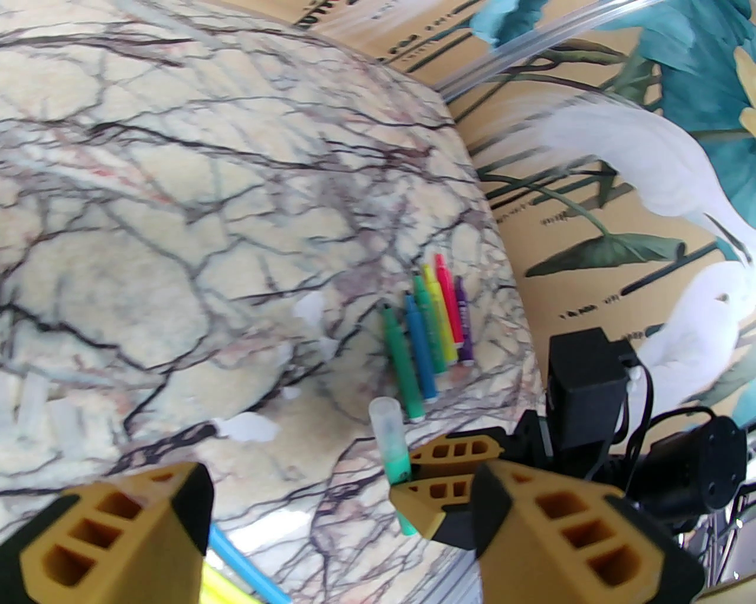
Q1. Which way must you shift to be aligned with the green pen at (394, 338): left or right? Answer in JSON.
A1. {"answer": "right"}

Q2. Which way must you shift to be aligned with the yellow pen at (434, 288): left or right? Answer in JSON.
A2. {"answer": "right"}

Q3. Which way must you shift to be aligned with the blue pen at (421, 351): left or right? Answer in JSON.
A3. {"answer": "right"}

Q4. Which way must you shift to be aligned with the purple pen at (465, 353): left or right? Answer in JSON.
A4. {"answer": "right"}

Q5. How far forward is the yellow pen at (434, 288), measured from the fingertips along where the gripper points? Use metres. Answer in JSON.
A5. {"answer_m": 0.338}

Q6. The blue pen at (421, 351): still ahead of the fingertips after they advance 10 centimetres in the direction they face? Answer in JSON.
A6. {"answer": true}

